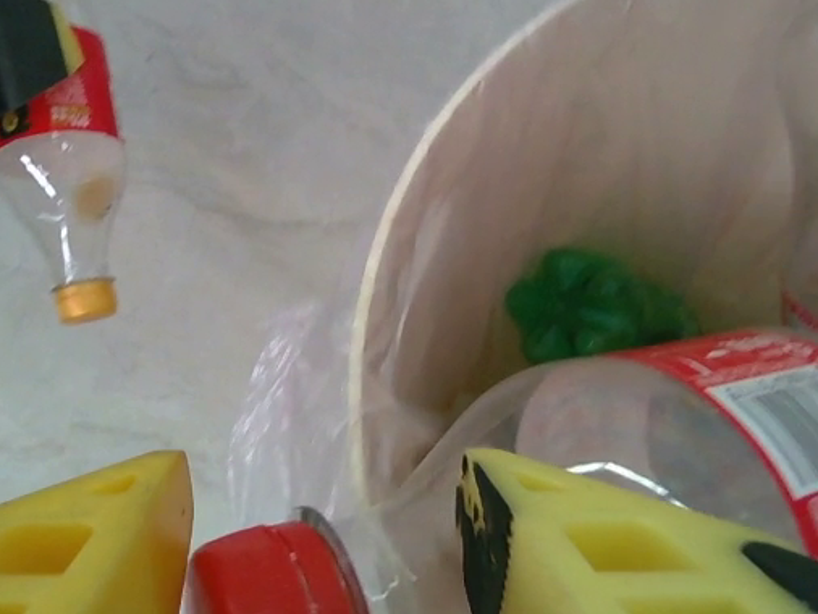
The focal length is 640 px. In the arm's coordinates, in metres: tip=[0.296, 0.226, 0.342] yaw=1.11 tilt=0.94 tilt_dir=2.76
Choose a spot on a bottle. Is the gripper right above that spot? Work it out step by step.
Bottle: at (55, 152)
Going straight down, the gripper lands at: (383, 552)
Gap right in the image ≈ -0.148 m
Gap up in the image ≈ 0.175 m
Image right, in the arm's axes = (cos(yaw), sin(yaw)) = (cos(1.11), sin(1.11)) = (0.445, 0.896)
Image up, in the arm's axes = (-sin(yaw), cos(yaw)) = (-0.896, 0.445)
Move = gap right * image right + gap up * image up = -0.148 * (0.445, 0.896) + 0.175 * (-0.896, 0.445) = (-0.223, -0.055) m
Target = tip + move = (0.296, 0.226) + (-0.223, -0.055) = (0.073, 0.171) m
Distance to move = sqrt((-0.223)^2 + (-0.055)^2) = 0.230 m
Lined up (within 0.02 m)? 0.230 >= 0.02, so no
